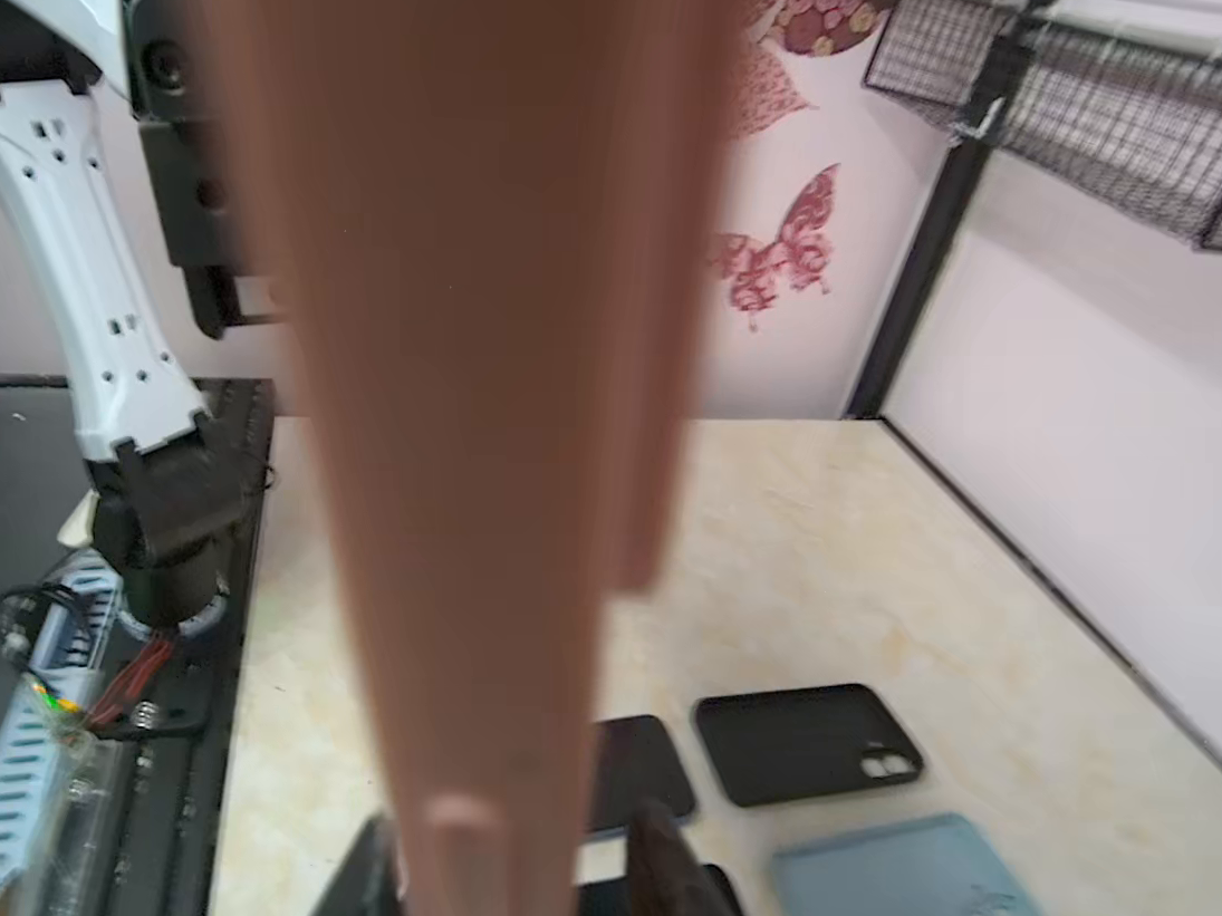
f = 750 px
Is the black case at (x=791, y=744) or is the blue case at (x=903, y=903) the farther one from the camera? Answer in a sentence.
As for the black case at (x=791, y=744) and the blue case at (x=903, y=903), the farther away is the black case.

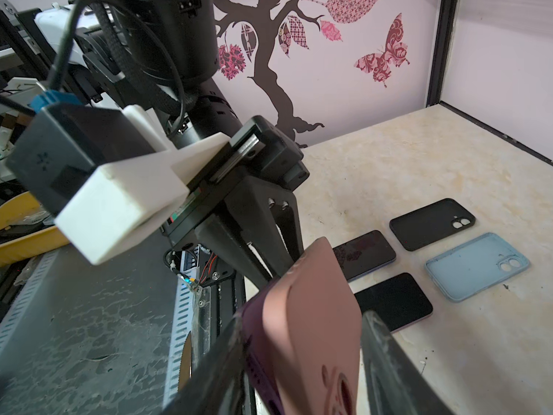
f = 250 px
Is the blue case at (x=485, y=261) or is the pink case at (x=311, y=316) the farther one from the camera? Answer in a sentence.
As for the blue case at (x=485, y=261) and the pink case at (x=311, y=316), the farther away is the blue case.

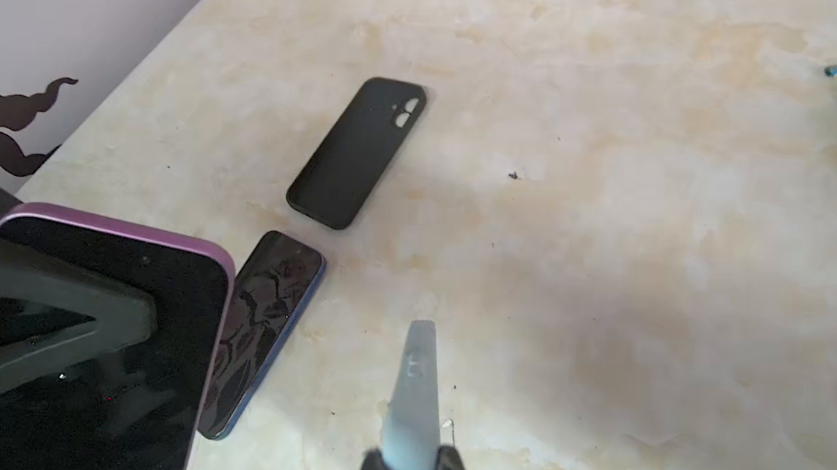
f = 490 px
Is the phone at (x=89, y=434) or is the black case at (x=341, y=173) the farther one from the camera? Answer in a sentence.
As for the phone at (x=89, y=434) and the black case at (x=341, y=173), the farther away is the black case.

